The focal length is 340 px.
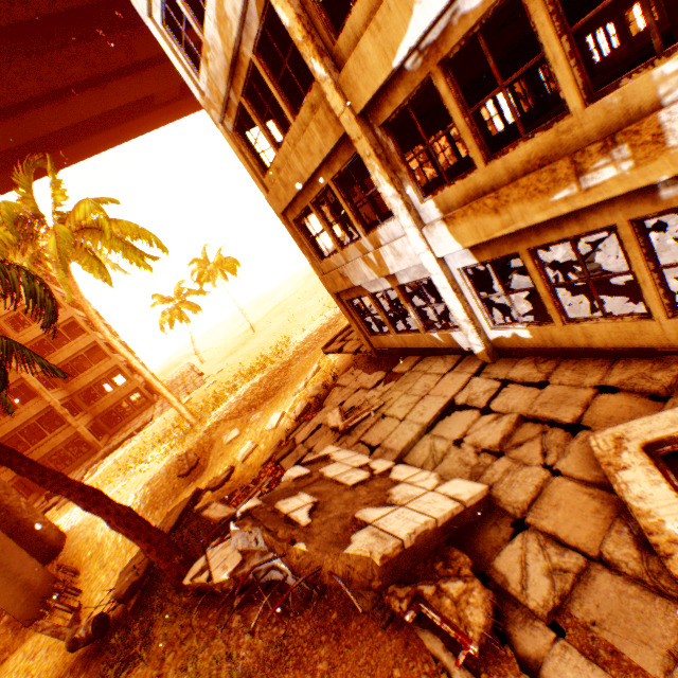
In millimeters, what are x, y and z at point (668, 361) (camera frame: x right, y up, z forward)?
(4704, -325, 4832)

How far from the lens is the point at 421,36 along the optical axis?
15.0 ft

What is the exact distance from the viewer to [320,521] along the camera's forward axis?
14.3 ft

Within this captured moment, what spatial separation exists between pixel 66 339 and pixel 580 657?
5126 centimetres

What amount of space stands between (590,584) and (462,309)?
4.89 metres

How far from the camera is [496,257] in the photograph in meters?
6.08

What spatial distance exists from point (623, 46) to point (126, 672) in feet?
110

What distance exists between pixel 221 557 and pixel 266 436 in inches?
322

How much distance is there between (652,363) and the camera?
4969mm

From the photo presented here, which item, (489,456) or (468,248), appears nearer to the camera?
(489,456)

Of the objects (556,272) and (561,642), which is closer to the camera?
(561,642)

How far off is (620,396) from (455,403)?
274cm

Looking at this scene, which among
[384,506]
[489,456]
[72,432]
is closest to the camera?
[384,506]

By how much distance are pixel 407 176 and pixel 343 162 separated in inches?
66.9

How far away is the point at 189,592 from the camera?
6.59m

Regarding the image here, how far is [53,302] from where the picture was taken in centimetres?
666

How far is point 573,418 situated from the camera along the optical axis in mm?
5039

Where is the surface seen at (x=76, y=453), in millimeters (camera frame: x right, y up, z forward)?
(-28400, -12450, 36719)

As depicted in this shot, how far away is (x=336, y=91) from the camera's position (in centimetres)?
605

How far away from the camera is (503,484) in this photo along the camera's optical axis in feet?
15.5

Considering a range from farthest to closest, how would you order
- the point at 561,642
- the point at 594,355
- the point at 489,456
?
1. the point at 594,355
2. the point at 489,456
3. the point at 561,642

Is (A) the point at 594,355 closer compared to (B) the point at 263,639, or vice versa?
(B) the point at 263,639

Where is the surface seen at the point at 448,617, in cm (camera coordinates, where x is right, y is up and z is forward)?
(115, -292, 356)
